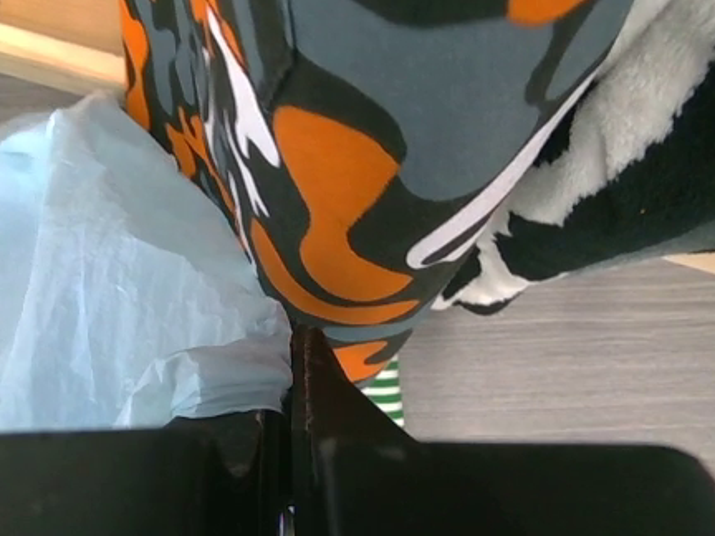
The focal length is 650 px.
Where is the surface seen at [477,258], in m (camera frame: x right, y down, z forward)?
(0.053, -0.004, 0.295)

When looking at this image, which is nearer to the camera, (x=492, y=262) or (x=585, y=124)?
(x=585, y=124)

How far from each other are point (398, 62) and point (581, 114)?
88 millimetres

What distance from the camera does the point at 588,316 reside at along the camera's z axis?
0.40 m

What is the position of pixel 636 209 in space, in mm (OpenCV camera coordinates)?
(64, -14, 156)

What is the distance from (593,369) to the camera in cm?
39.7

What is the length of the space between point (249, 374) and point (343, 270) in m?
0.03

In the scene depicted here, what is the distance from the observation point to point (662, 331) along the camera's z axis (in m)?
0.40

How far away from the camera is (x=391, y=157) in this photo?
0.287ft

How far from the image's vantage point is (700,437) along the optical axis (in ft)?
1.31

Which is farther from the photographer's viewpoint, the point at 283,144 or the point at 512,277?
the point at 512,277

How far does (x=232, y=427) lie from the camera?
84 mm

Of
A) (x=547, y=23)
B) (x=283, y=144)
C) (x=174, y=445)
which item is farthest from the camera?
(x=283, y=144)

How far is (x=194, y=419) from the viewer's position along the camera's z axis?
0.09 meters

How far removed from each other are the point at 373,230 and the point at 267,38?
0.119 ft

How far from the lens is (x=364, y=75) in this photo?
7.6 centimetres
